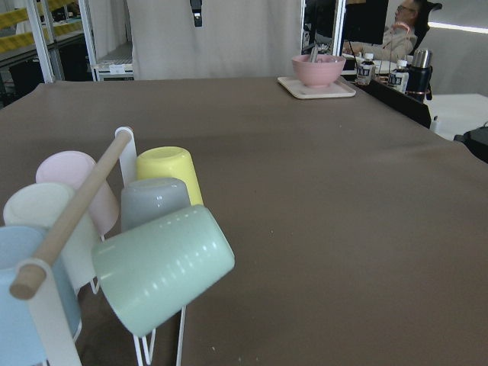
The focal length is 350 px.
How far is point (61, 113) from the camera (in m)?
0.944
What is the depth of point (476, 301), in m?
0.375
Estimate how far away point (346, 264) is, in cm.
43.1
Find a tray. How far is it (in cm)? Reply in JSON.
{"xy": [338, 89], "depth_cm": 107.7}
